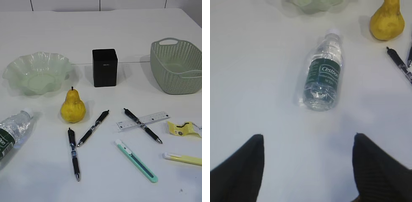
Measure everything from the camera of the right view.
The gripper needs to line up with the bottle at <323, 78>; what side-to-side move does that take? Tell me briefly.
Estimate: 3.0 centimetres to the right.

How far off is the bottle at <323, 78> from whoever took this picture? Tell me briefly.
The depth is 36.4 centimetres.

